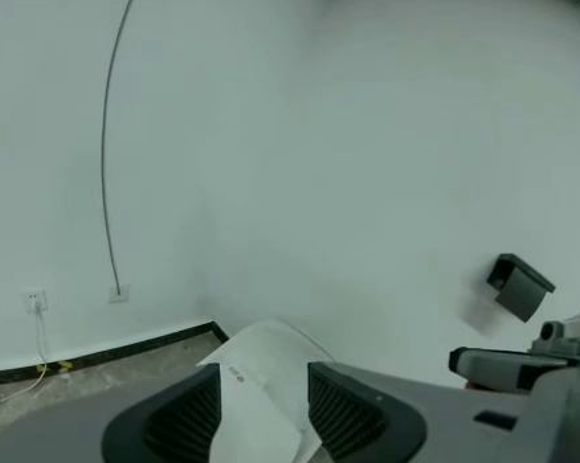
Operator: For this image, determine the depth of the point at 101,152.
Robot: 473 millimetres
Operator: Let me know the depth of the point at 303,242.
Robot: 827 millimetres
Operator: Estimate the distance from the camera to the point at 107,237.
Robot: 557 millimetres
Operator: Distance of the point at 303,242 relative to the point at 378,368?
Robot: 580 millimetres
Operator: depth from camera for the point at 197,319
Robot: 1039 millimetres
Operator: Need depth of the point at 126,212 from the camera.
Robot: 595 millimetres
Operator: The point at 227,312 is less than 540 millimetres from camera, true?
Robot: no
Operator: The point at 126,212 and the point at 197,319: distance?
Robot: 756 millimetres
